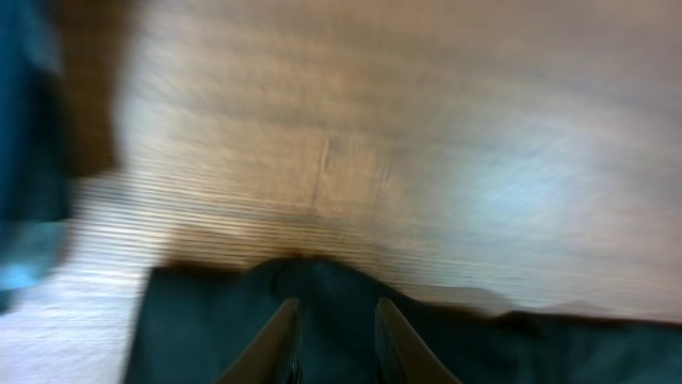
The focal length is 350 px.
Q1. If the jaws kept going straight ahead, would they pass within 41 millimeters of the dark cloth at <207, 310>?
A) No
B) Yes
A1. A) No

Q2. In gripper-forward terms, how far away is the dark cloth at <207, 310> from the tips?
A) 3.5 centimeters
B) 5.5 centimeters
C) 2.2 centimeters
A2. B) 5.5 centimeters

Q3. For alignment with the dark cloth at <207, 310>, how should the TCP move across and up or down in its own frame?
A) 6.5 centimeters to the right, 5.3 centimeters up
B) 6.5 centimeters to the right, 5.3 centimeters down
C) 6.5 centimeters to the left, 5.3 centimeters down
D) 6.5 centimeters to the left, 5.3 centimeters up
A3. C) 6.5 centimeters to the left, 5.3 centimeters down

